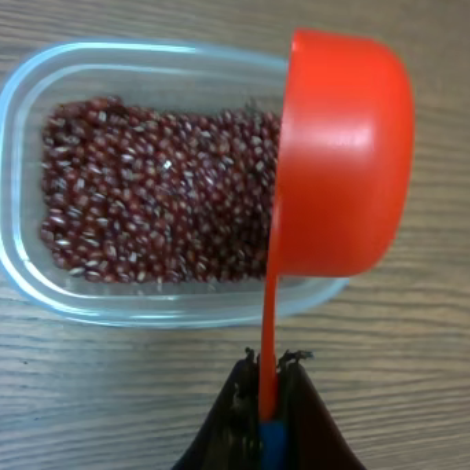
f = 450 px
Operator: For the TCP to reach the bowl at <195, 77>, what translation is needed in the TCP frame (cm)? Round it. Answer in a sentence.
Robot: In the end effector's own frame, reaching the bowl at <195, 77> takes a move of 4 cm to the left, 5 cm up and 14 cm forward.
